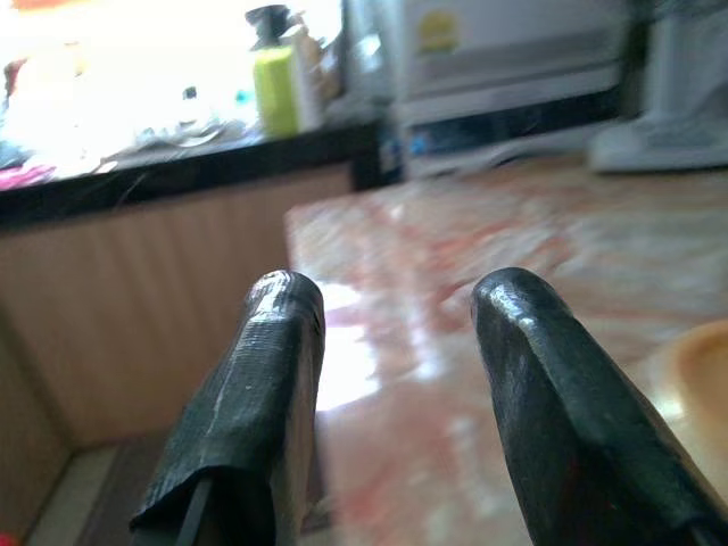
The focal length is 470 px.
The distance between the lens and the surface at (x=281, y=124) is 120.9 centimeters.
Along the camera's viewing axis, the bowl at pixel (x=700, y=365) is 23.5 centimeters out.
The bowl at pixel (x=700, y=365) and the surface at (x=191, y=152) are 111.7 centimeters apart.
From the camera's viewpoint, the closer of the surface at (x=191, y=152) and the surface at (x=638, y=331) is the surface at (x=638, y=331).
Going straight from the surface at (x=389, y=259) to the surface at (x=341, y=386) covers 24.9 centimeters.
